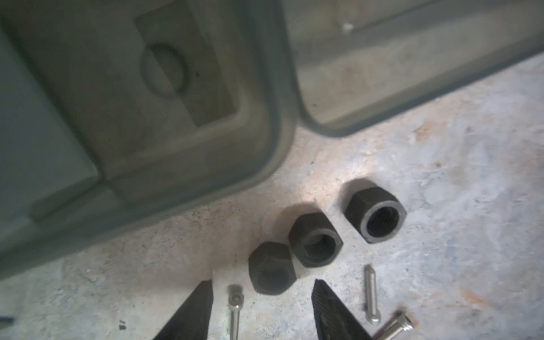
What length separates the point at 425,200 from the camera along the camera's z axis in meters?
0.095

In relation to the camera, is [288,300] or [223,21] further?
[288,300]

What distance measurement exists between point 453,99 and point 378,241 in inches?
2.50

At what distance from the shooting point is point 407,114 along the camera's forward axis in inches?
3.11

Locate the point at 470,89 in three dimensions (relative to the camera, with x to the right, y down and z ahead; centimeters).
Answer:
(8.4, -3.4, 7.8)

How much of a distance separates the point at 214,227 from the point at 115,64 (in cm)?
6.7

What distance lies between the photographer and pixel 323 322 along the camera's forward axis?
8.0 cm

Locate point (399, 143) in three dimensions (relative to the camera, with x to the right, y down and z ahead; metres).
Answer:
(0.059, -0.014, 0.083)

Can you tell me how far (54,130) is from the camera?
67 mm

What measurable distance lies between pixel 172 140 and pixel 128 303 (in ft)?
0.282

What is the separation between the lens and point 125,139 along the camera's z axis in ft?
0.233

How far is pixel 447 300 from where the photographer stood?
124 mm

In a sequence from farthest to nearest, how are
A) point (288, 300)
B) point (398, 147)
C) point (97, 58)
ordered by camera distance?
point (288, 300)
point (398, 147)
point (97, 58)

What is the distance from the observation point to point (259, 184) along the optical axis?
0.273 ft

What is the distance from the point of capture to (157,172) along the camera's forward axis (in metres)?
0.077

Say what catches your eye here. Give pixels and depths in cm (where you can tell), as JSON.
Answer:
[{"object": "slim screw", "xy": [371, 294], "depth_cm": 11.0}, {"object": "tabletop", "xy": [441, 206], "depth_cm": 9.7}, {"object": "stubbier screw", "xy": [394, 325], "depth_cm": 12.3}, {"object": "organiser case", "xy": [273, 123]}, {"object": "thin screw", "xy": [235, 303], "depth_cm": 10.2}]

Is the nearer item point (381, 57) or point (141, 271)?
point (381, 57)

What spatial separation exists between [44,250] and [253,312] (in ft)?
0.339
